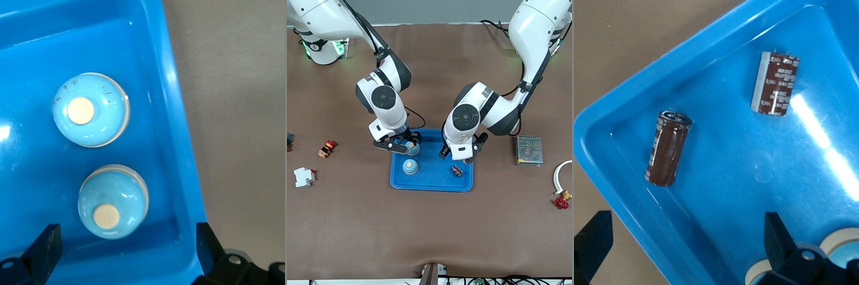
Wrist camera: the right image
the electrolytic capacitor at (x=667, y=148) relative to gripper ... Left: 2.0 cm, up: 4.1 cm, forward: 5.4 cm.
